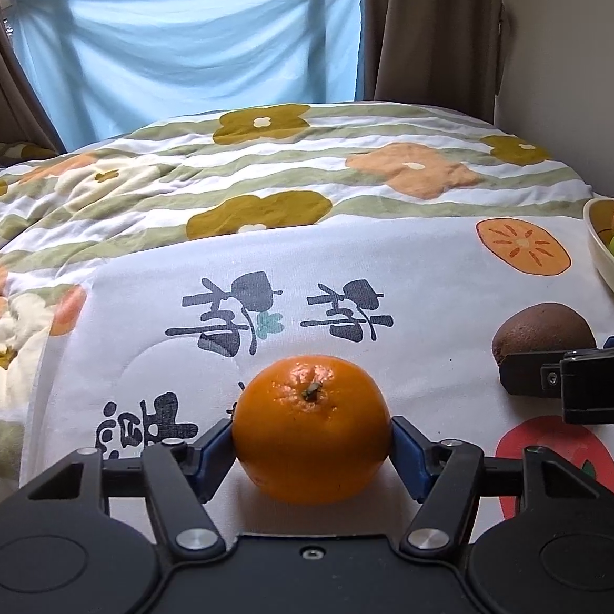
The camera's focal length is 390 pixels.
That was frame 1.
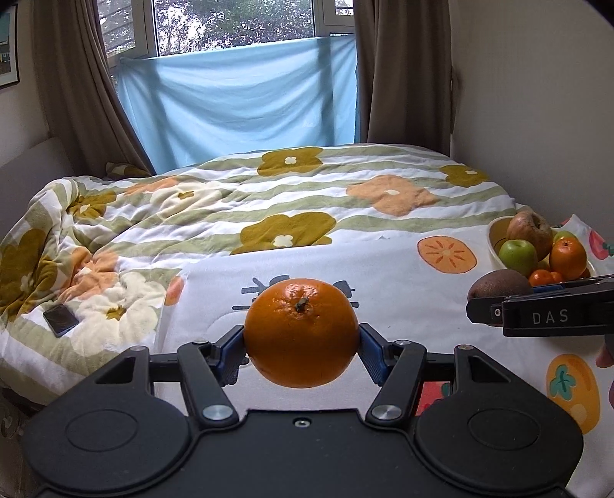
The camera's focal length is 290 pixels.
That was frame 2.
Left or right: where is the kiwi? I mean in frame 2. right
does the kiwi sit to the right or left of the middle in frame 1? right
